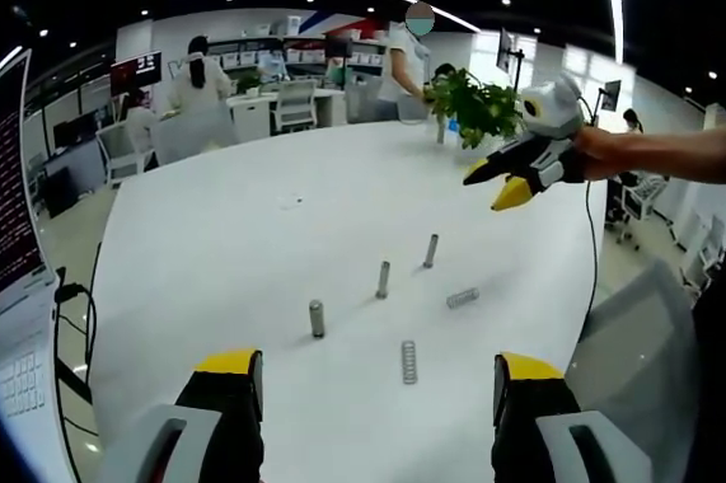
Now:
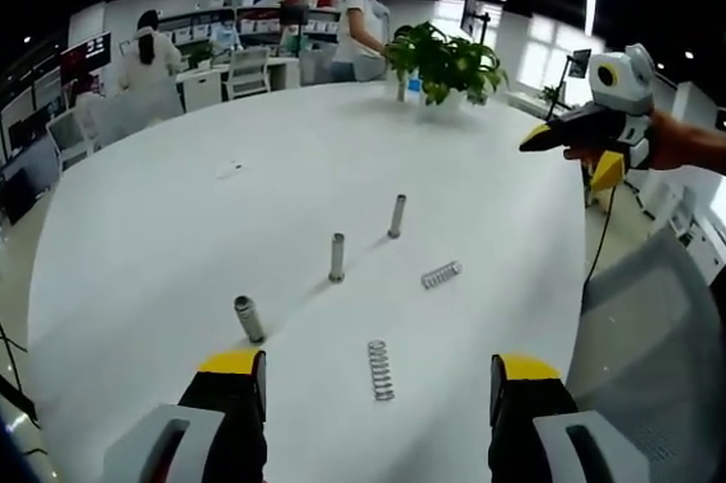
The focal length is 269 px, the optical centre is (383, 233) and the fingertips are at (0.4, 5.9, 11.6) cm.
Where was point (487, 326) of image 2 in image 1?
[497, 339]
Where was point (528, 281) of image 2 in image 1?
[536, 306]
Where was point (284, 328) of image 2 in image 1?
[337, 331]
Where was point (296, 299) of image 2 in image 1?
[348, 309]
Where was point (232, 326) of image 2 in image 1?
[297, 324]
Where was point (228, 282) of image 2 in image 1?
[289, 294]
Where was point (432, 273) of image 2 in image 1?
[456, 296]
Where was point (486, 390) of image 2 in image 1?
[490, 388]
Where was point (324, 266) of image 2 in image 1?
[373, 286]
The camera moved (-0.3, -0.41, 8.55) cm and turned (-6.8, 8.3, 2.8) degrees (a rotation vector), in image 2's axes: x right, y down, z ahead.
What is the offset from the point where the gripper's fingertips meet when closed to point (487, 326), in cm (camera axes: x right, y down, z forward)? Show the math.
Same point in image 1: (497, 339)
Lens distortion: too large to triangulate
Depth ≈ 25.3 cm
Right of the camera ≈ 10.8 cm
Down from the camera ≈ 9.6 cm
Offset = (right, down, depth) - fingertips = (10.8, 9.6, 25.3) - (0.4, 5.9, 11.6) = (10.4, 3.7, 13.7) cm
Between the fingers? no
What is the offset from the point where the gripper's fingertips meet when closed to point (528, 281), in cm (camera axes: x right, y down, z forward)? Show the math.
Same point in image 1: (536, 306)
Lens distortion: too large to triangulate
Depth ≈ 30.9 cm
Right of the camera ≈ 18.7 cm
Down from the camera ≈ 6.2 cm
Offset = (right, down, depth) - fingertips = (18.7, 6.2, 30.9) - (0.4, 5.9, 11.6) = (18.3, 0.3, 19.3) cm
Between the fingers? no
